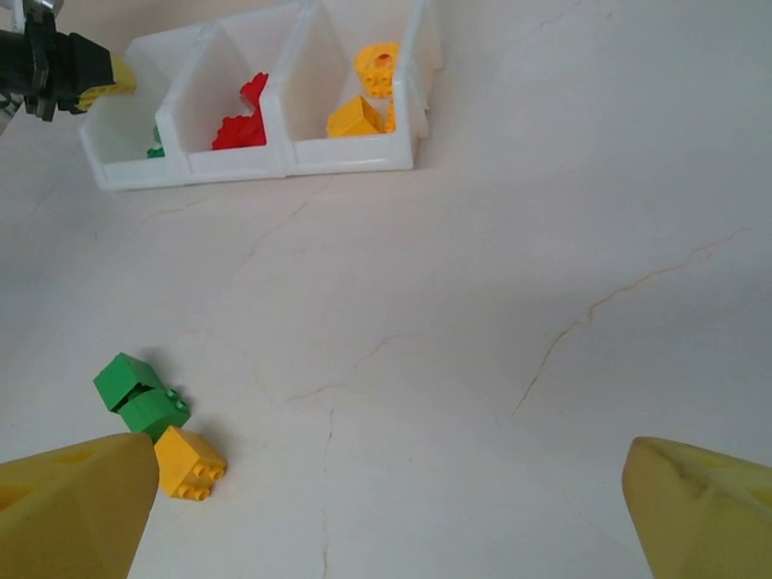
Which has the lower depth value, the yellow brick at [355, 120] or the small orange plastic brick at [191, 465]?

The small orange plastic brick

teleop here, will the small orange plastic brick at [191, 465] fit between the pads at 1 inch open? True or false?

False

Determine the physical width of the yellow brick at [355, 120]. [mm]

About 43 millimetres

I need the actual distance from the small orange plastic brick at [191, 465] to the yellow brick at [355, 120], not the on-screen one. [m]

About 0.295 metres

